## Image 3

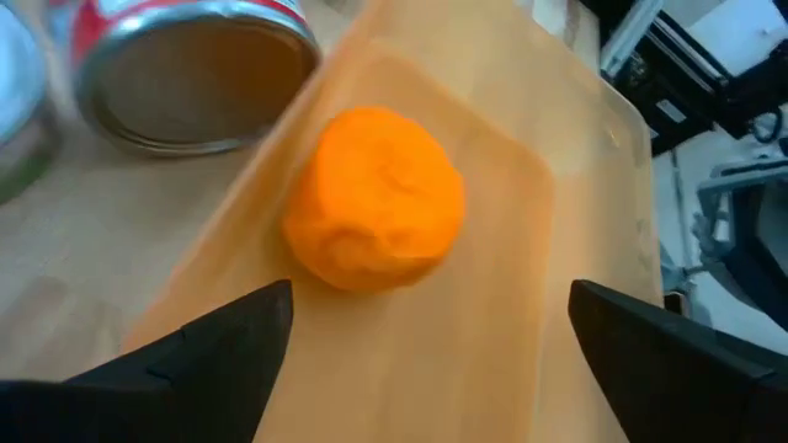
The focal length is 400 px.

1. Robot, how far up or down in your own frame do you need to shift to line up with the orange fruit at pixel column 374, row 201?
1.5 cm up
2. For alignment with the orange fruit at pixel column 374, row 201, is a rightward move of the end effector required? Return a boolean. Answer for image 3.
False
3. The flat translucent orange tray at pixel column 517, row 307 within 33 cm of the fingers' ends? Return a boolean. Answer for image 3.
True
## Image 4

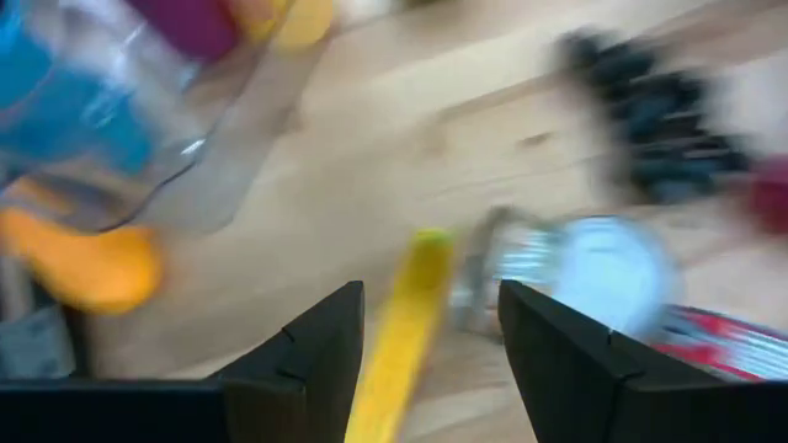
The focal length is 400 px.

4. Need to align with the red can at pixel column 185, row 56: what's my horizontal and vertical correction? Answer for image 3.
7.5 cm to the left / 6.3 cm up
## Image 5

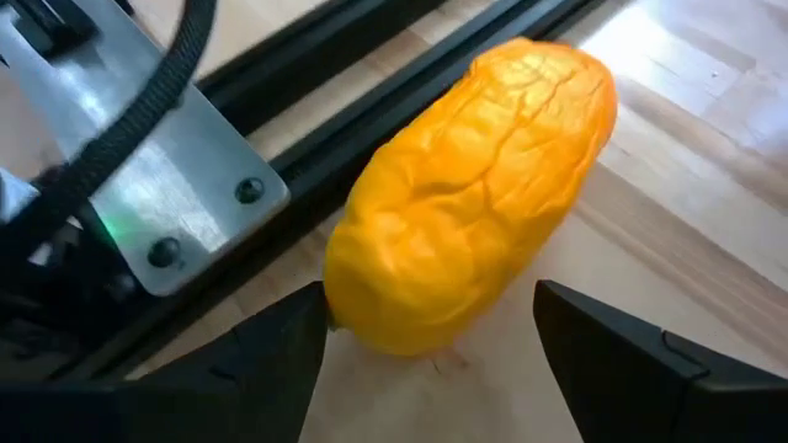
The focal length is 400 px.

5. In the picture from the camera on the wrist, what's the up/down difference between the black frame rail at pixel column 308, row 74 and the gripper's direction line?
5.8 cm up
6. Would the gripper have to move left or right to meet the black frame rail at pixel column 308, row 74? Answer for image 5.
Left
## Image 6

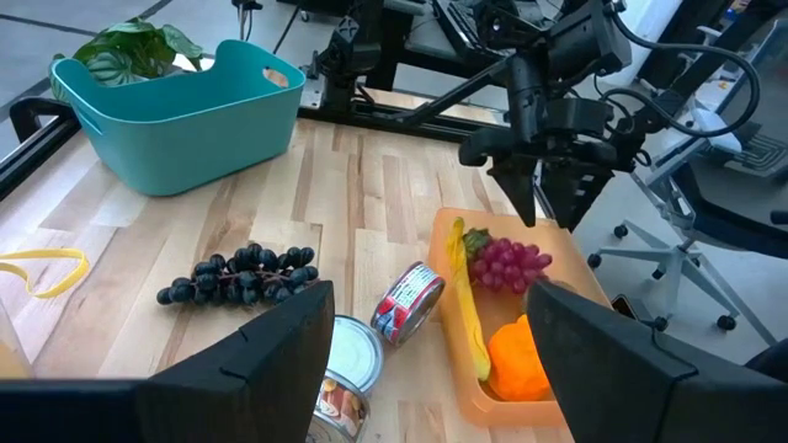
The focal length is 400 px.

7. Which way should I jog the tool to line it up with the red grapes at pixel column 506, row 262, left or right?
Right
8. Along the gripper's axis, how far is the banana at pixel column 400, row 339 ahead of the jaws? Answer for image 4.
13.0 cm
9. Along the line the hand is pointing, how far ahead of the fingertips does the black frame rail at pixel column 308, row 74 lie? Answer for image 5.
8.2 cm
